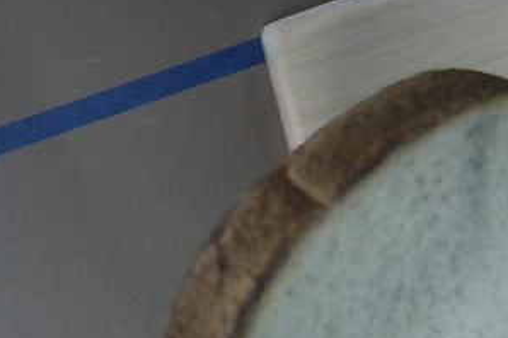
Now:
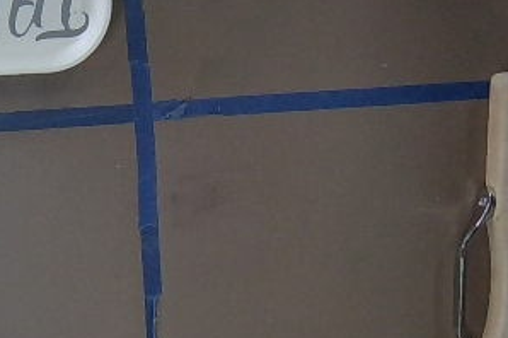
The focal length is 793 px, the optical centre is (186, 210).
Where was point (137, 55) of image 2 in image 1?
out of view
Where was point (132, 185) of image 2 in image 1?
out of view
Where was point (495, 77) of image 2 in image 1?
[265, 34]
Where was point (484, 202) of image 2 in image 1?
hidden
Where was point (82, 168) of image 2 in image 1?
out of view
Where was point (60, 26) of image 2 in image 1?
out of view
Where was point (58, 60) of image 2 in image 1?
out of view
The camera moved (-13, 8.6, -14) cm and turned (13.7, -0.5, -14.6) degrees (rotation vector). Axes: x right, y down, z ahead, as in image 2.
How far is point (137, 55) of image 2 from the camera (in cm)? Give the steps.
Same point in image 1: out of view, so can't triangulate
Depth ≈ 41.1 cm
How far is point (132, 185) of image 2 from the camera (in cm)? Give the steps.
Same point in image 1: out of view, so can't triangulate
Depth ≈ 42.7 cm
